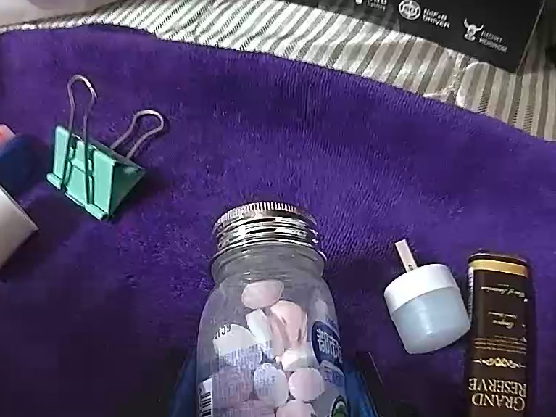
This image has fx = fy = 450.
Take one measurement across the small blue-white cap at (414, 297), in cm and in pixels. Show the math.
Physical size ≈ 2.3 cm
Opposite edges: (387, 310), (454, 279)
Apparent size = sqrt((454 - 387)^2 + (310 - 279)^2) = 74 px
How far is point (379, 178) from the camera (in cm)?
16.5
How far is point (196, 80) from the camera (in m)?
0.18
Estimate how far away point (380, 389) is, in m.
0.10
